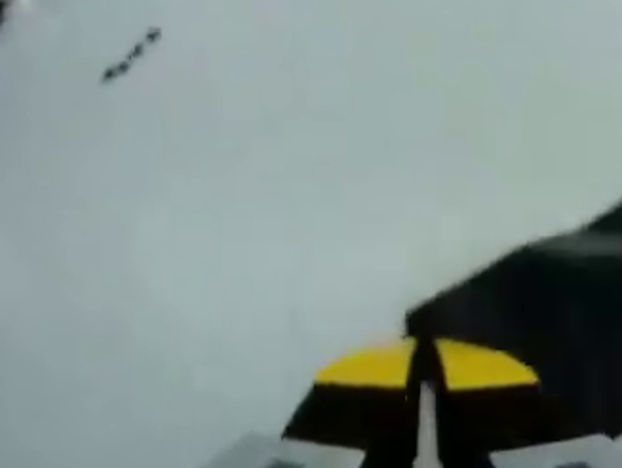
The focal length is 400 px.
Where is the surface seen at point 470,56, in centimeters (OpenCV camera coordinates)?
(8.8, -10.1, 20.0)

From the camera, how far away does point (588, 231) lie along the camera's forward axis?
0.14 m

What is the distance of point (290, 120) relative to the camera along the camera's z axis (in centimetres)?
22.1

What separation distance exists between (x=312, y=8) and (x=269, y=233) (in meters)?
0.17

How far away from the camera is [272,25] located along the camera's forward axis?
0.27 meters

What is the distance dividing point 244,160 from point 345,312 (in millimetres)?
102

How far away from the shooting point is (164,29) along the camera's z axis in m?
0.32

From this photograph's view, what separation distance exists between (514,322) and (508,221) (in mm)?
48

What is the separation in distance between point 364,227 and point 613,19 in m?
0.21

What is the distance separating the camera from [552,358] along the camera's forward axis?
125mm

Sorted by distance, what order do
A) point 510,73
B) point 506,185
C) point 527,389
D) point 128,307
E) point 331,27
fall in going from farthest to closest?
point 331,27 → point 128,307 → point 510,73 → point 506,185 → point 527,389

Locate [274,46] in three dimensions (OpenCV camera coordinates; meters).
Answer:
(-0.030, -0.124, 0.254)

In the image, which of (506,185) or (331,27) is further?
(331,27)

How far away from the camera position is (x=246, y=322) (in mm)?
182

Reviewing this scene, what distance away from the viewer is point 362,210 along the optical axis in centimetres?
18.5

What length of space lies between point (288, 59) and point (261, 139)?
0.206ft

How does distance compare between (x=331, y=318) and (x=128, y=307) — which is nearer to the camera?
(x=331, y=318)

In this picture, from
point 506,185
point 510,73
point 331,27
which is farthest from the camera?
point 331,27

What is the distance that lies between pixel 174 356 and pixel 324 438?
0.448 feet

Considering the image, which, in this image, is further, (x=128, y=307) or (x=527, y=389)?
(x=128, y=307)

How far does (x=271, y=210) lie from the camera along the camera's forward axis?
0.660 feet

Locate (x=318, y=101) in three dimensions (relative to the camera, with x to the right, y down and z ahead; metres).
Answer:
(0.003, -0.074, 0.220)

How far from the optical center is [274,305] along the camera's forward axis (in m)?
0.18
